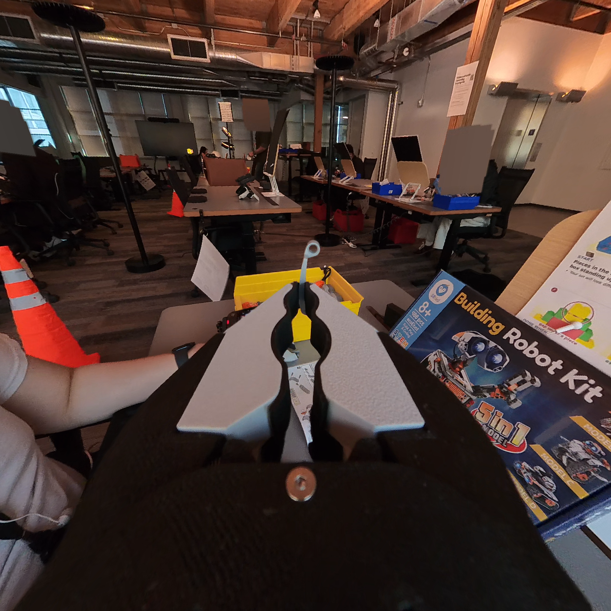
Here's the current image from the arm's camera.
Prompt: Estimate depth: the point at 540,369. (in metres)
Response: 0.283 m

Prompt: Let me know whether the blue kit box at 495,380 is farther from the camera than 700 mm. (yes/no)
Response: no

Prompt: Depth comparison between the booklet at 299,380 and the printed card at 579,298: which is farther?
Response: the booklet

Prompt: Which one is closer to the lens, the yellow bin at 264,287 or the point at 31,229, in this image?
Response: the yellow bin at 264,287

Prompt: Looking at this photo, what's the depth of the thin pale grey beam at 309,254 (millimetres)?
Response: 144 mm

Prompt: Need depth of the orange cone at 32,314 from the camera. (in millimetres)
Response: 1213 mm

